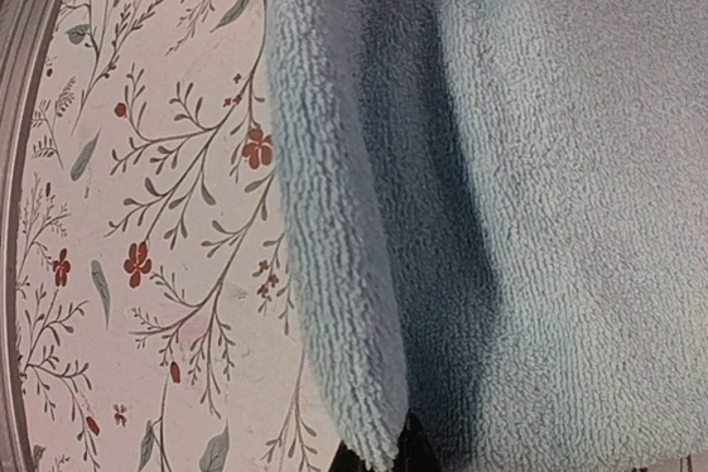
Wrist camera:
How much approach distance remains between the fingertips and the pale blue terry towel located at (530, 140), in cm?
approximately 4.6 cm
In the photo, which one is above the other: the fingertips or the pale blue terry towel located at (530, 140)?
the pale blue terry towel located at (530, 140)
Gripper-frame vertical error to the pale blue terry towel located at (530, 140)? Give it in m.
up by 0.057 m
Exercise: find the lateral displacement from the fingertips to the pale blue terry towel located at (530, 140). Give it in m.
right by 0.040 m
